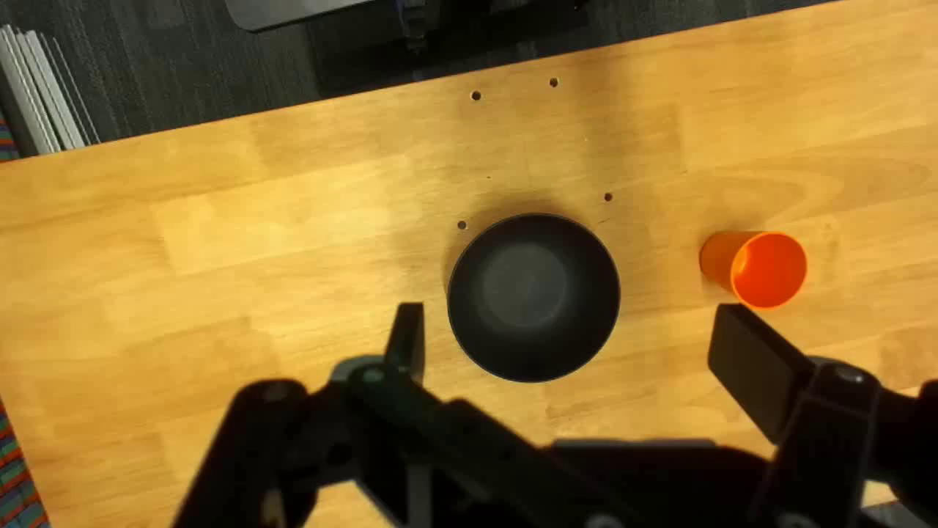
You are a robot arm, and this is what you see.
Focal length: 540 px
If the cup were shoved to the left across the picture, would it head toward the edge or the middle?
the middle
After a pan to centre the cup that goes twice as far as needed, on which side of centre does the cup end up, left or right?
left
